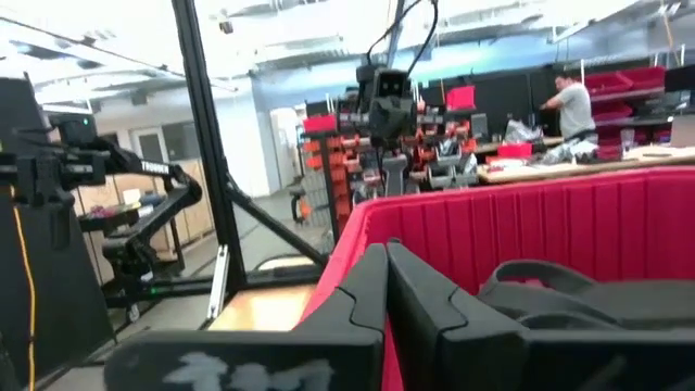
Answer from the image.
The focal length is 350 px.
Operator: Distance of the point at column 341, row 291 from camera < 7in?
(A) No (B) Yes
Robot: B
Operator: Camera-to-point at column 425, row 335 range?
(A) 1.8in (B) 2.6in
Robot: B
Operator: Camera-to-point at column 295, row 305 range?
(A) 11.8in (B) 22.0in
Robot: B
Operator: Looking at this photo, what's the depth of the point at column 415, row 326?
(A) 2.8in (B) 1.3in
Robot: A
